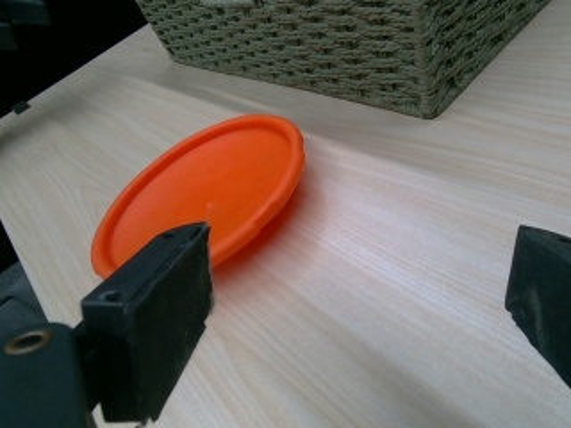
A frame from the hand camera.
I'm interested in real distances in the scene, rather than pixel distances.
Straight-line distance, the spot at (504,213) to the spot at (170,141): 280 mm.
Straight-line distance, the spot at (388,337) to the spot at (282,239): 84 mm.
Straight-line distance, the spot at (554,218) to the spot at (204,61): 376 mm.
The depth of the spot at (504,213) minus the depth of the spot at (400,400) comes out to 32 mm.
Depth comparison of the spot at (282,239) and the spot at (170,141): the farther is the spot at (170,141).
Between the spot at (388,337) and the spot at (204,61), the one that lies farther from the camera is the spot at (204,61).
